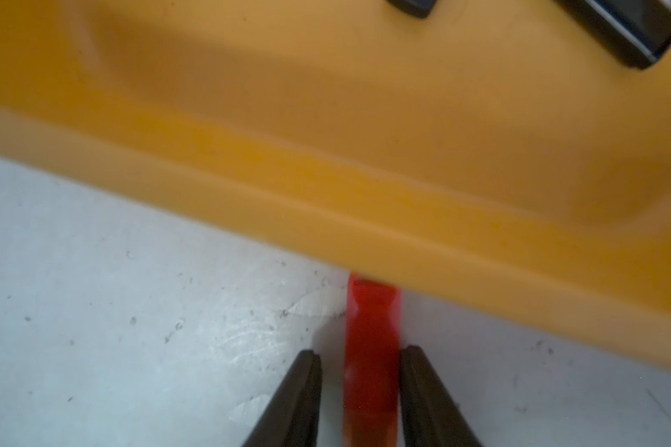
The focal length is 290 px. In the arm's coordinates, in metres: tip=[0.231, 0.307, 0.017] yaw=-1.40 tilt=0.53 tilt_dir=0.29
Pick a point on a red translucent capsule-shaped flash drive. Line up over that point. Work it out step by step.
Red translucent capsule-shaped flash drive: pixel (371, 338)
Where the gripper would land: (359, 365)
Error right in the image ≈ 0.004 m
Error up in the image ≈ 0.012 m
Image right, in the arm's axes = (cos(yaw), sin(yaw)) = (cos(-1.40), sin(-1.40)) = (0.170, -0.985)
Image up, in the arm's axes = (-sin(yaw), cos(yaw)) = (0.985, 0.170)
Move = error right · image right + error up · image up = 0.004 · (0.170, -0.985) + 0.012 · (0.985, 0.170) = (0.013, -0.002) m
New position = tip + move = (0.231, 0.307) + (0.013, -0.002) = (0.244, 0.305) m
Length of the move = √(0.013² + (-0.002)²) = 0.013 m
Lined up to begin with (within 0.02 m)? 0.013 < 0.02, so yes
